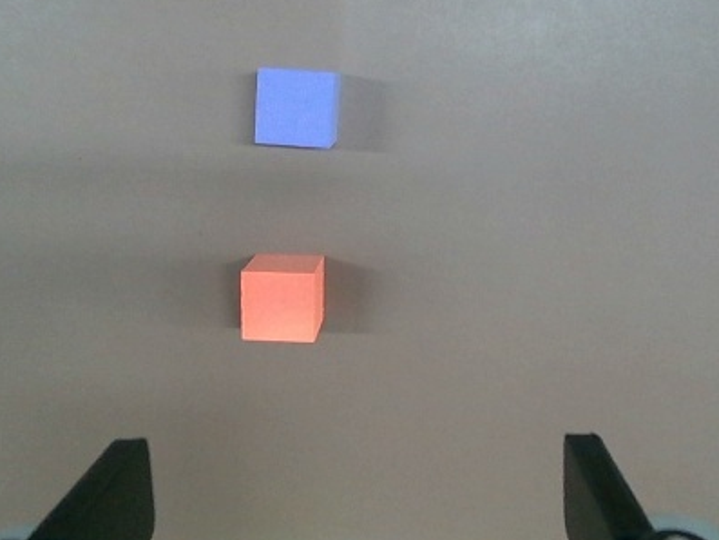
In the camera image, if the gripper moves a little to the left, is it moving away from or toward the blue block seen at (x=297, y=100)?
Answer: toward
Which answer, left or right, is the mistaken side of the gripper where the orange block seen at (x=281, y=285) sits in the camera view?
Answer: right
